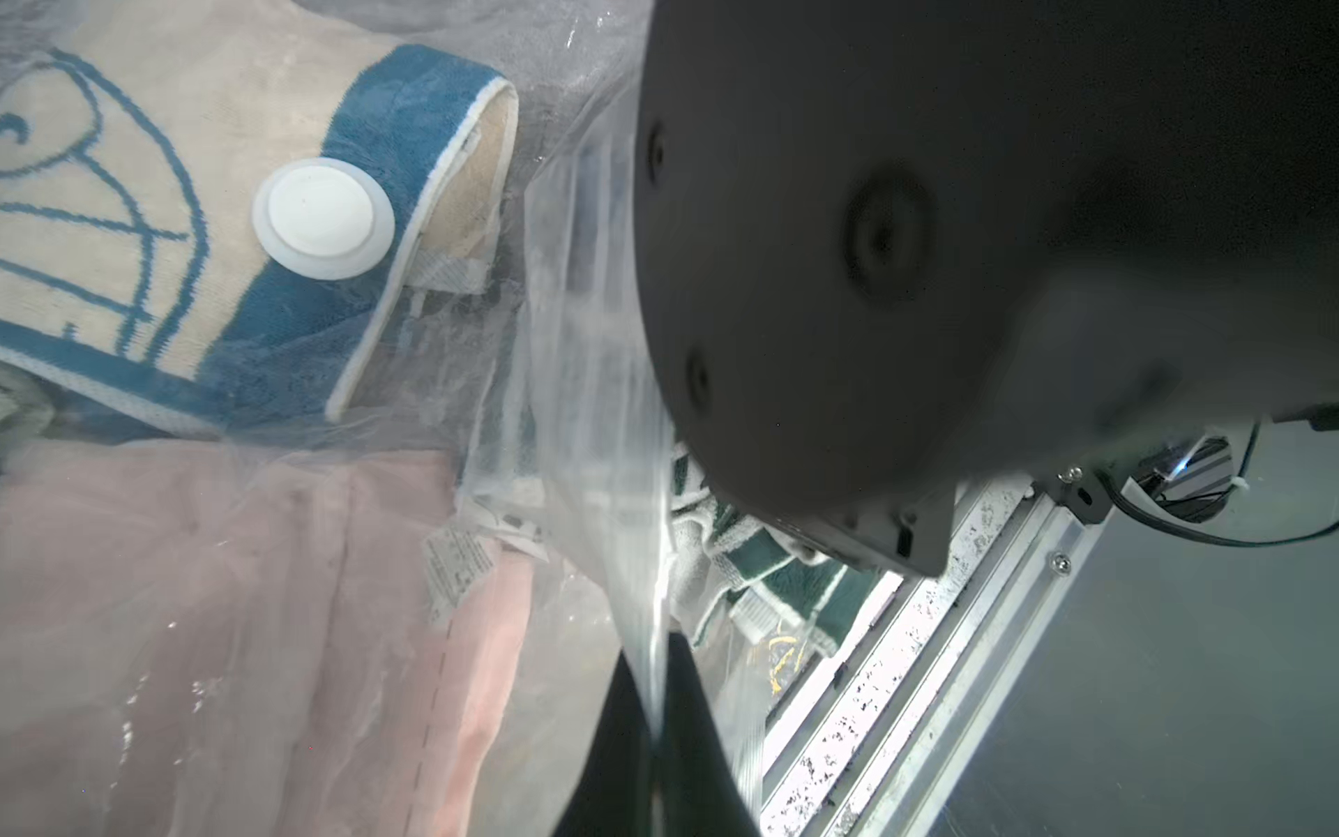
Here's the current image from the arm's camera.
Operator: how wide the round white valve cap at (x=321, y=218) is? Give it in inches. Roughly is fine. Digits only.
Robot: 3
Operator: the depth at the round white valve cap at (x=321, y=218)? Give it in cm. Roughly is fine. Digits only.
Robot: 22
